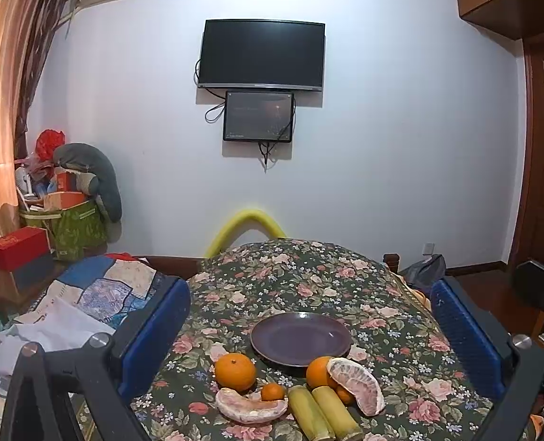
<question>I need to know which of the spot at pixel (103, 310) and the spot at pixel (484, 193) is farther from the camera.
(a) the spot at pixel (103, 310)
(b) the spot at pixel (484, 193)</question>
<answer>(b)</answer>
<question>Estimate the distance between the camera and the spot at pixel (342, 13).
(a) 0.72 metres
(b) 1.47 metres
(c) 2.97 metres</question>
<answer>(b)</answer>
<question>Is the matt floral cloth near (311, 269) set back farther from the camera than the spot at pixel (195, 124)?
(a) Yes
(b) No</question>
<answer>(b)</answer>
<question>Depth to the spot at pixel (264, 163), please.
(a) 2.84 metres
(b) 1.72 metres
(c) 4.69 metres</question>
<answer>(b)</answer>
